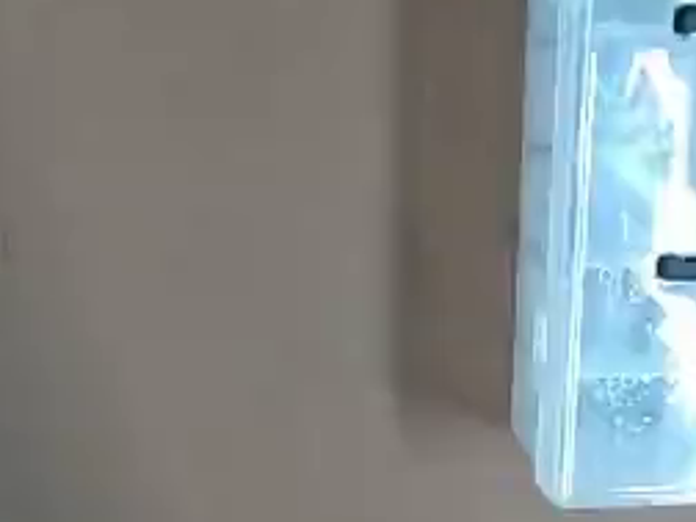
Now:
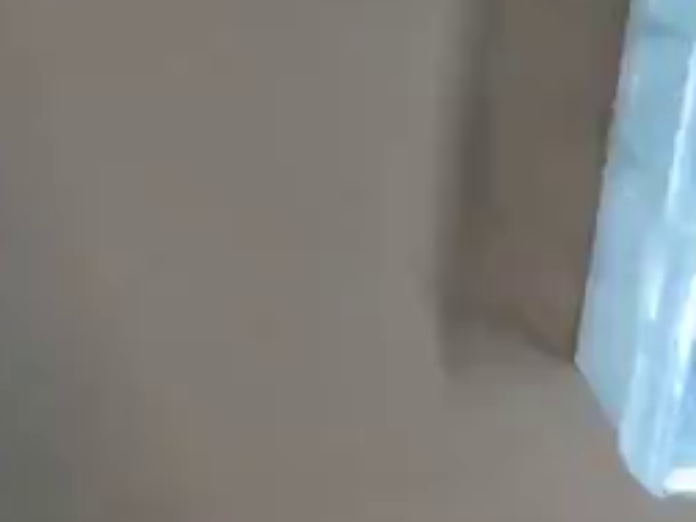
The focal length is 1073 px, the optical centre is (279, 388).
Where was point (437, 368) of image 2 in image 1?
[393, 434]
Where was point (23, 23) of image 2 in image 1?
[48, 168]
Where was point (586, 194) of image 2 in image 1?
[502, 282]
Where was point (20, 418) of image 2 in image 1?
[47, 490]
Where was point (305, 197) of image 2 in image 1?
[273, 294]
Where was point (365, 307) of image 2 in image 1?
[329, 384]
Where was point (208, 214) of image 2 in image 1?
[196, 311]
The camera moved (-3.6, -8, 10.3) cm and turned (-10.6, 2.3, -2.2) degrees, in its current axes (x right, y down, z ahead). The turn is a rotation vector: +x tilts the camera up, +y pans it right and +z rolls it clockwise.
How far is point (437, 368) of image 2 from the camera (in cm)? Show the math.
Same point in image 1: (393, 434)
Lens distortion: small
Without the rotation = (393, 434) rotated by (10.6, -2.3, 2.2) degrees = (352, 238)
Parallax in y = 238 - 368 = -130 px
Pixels from centre = 238 - 388 = -150 px
Depth = (focal length * move down - pixels from centre * move ahead) / parallax = (1073 * (-8) - (-150) * 10.3) / (-130) = (-8584 - (-1545)) / (-130) = -7039 / (-130) = 54.1 cm
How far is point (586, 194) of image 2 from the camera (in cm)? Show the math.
Same point in image 1: (502, 282)
Lens distortion: small
Without the rotation = (502, 282) rotated by (10.6, -2.3, 2.2) degrees = (472, 85)
Parallax in x = 472 - 586 = -114 px
Pixels from centre = 472 - 279 = 193 px
Depth = (focal length * move right - pixels from centre * move ahead) / parallax = (1073 * (-3.6) - 193 * 10.3) / (-114) = (-3862.8 - 1987.9) / (-114) = -5850.7 / (-114) = 51.3 cm
